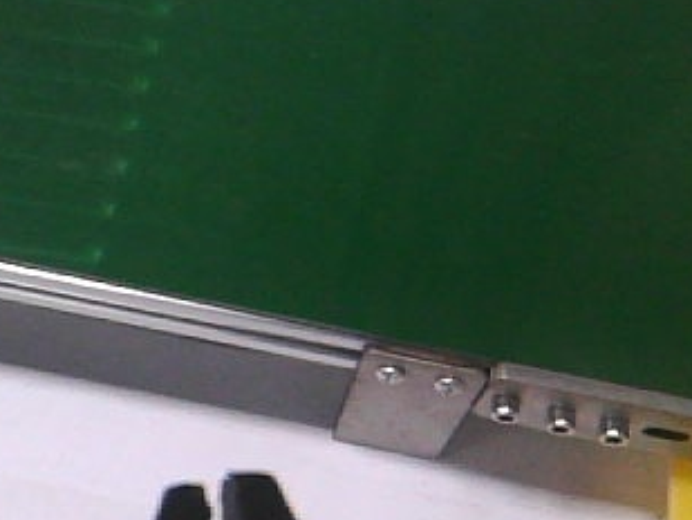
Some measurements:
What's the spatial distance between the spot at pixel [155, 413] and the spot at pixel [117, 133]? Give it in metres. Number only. 0.092
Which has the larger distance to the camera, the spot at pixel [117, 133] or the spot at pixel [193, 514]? spot at pixel [117, 133]
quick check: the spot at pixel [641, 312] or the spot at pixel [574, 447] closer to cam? spot at pixel [641, 312]
